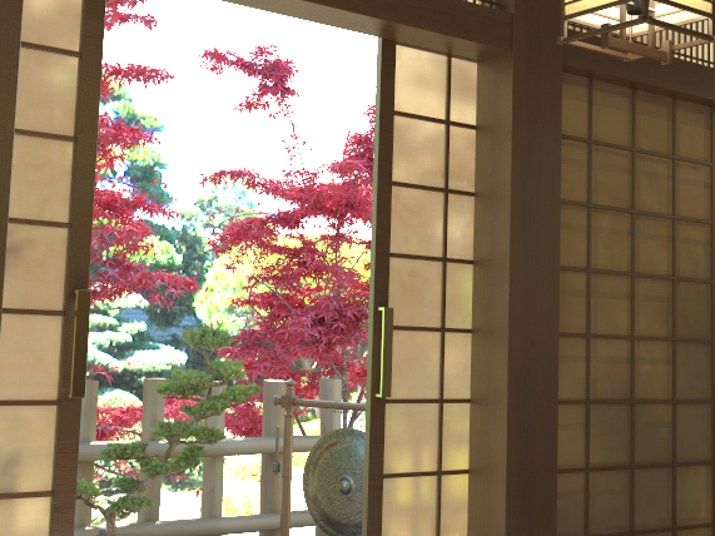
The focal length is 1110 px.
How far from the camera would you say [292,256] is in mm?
8508

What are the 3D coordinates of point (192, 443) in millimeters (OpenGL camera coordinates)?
(-822, -871, -5548)

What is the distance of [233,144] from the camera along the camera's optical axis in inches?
406

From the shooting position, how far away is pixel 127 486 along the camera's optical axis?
5.53 m

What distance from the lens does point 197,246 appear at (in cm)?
1012

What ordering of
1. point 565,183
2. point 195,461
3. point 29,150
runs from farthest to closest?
point 195,461
point 565,183
point 29,150

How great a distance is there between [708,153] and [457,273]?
144 cm

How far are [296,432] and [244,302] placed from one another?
2.34 m

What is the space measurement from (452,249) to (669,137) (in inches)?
47.6

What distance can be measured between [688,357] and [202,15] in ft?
22.4

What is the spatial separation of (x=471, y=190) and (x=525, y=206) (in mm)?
226

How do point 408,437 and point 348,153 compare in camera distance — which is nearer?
point 408,437

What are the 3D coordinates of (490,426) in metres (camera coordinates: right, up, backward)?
(0.46, -0.55, -3.94)

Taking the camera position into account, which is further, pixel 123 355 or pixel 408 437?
pixel 123 355

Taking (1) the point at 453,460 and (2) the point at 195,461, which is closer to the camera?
(1) the point at 453,460

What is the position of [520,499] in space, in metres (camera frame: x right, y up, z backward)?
(0.56, -0.80, -3.90)

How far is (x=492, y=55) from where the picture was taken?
4026 millimetres

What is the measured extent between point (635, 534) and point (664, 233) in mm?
1194

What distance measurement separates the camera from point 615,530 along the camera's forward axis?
4.32 meters

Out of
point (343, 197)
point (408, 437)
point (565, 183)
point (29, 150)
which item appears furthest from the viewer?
point (343, 197)

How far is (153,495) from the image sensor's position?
6.09 m

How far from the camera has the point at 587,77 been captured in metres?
4.31

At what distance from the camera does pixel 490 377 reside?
156 inches
